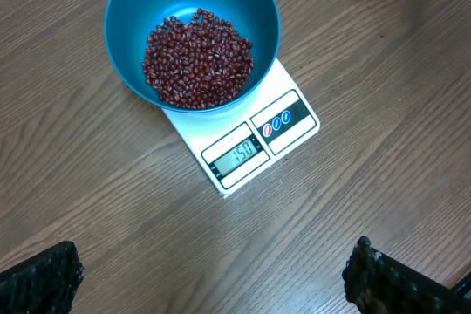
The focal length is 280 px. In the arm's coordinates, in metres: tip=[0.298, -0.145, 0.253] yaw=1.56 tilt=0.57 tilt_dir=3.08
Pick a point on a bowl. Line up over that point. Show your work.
Bowl: pixel (123, 43)
Spot straight below the gripper: (210, 208)
Error right in the picture: about -0.093 m
Error up in the picture: about 0.173 m
Picture right, in the arm's axes = (cos(yaw), sin(yaw)) = (cos(1.56), sin(1.56)) = (0.011, 1.000)
Picture up, in the arm's axes = (-sin(yaw), cos(yaw)) = (-1.000, 0.011)
Move = error right * picture right + error up * picture up = -0.093 * (0.011, 1.000) + 0.173 * (-1.000, 0.011) = (-0.174, -0.091) m
Goal = tip + move = (0.298, -0.145) + (-0.174, -0.091) = (0.124, -0.236) m
Length of the move = sqrt((-0.174)^2 + (-0.091)^2) = 0.196 m
Lined up already (within 0.02 m)? 0.196 >= 0.02, so no
